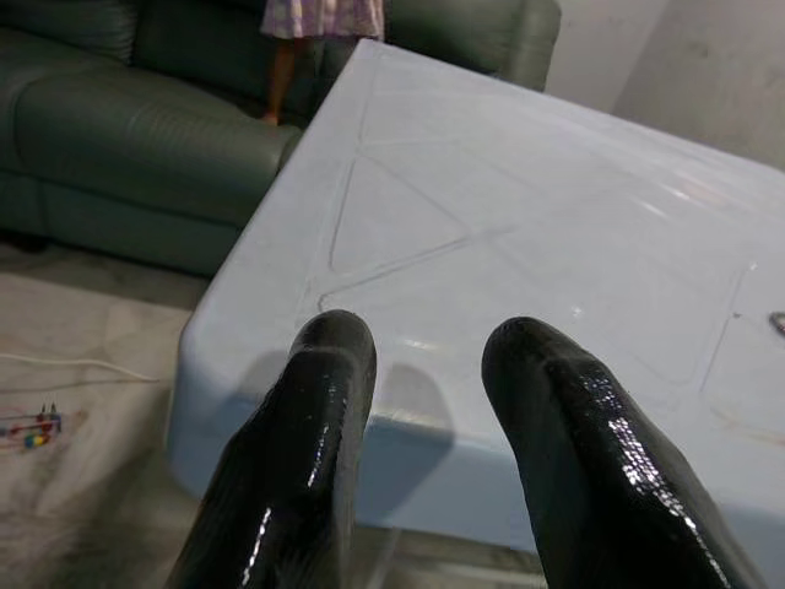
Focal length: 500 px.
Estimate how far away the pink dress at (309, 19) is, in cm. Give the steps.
True span ~ 27.6 cm
Opposite edges: (264, 19), (383, 19)
Span in pixels = 383 - 264 = 119 px
Depth = focal length * true span / span in pixels = 500 * 27.6 / 119 = 116.0 cm
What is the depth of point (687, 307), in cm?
26.7
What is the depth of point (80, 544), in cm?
79.6
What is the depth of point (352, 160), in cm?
29.7
